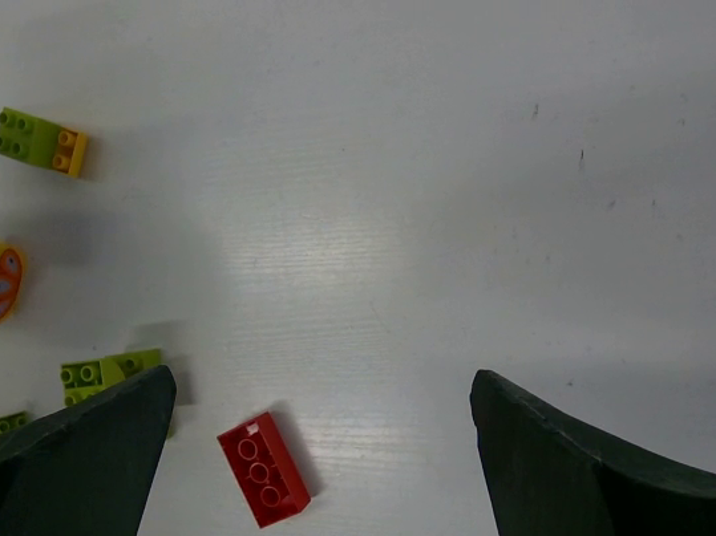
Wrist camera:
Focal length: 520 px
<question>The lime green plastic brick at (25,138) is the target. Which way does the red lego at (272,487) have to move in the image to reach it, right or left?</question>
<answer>left</answer>
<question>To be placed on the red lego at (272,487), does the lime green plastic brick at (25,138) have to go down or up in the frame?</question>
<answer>down</answer>
